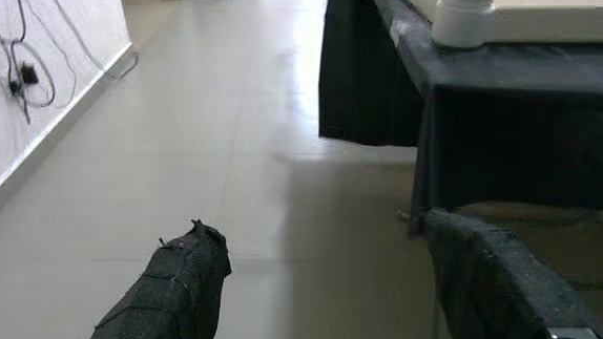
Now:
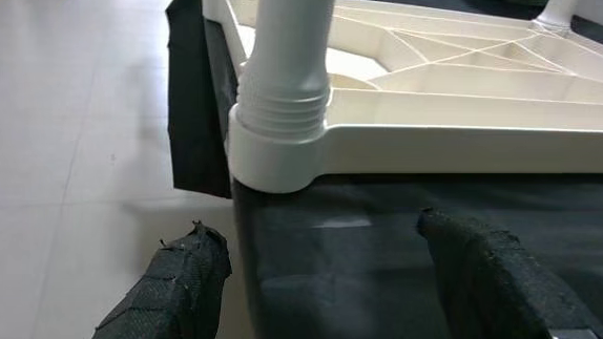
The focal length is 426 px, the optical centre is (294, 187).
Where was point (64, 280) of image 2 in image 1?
[235, 205]
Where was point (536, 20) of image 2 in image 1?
out of view
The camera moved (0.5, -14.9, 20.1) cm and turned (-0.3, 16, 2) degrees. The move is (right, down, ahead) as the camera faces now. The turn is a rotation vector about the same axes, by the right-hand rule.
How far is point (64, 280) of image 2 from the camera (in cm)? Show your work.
Match in image 1: (235, 205)
Lens distortion: small
With the camera's turn undone = (235, 205) rotated by (0.3, -16, -2) degrees = (106, 209)
Parallax in y = 209 - 280 = -71 px
Pixels from centre = 209 - 187 = 22 px
Depth = (focal length * move down - pixels from centre * move ahead) / parallax = (426 * (-14.9) - 22 * 20.1) / (-71) = (-6347.4 - 442.2) / (-71) = -6789.6 / (-71) = 95.6 cm
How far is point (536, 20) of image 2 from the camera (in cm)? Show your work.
Match in image 1: out of view, so can't triangulate
Depth by eye ~ 57.8 cm
